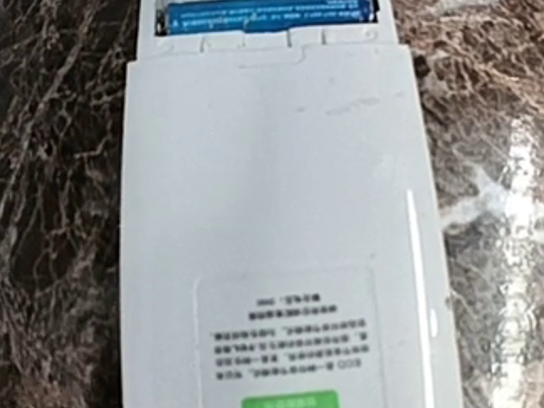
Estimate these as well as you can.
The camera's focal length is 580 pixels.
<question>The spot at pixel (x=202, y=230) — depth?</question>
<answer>9.4cm.</answer>
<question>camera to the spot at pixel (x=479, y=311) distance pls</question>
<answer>10.9cm.</answer>
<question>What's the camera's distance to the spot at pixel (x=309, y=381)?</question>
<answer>8.6cm.</answer>
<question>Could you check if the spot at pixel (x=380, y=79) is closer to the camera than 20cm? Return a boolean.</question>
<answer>True</answer>
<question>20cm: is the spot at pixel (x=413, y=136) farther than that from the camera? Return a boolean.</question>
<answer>False</answer>
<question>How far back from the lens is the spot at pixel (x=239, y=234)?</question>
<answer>9.3cm.</answer>
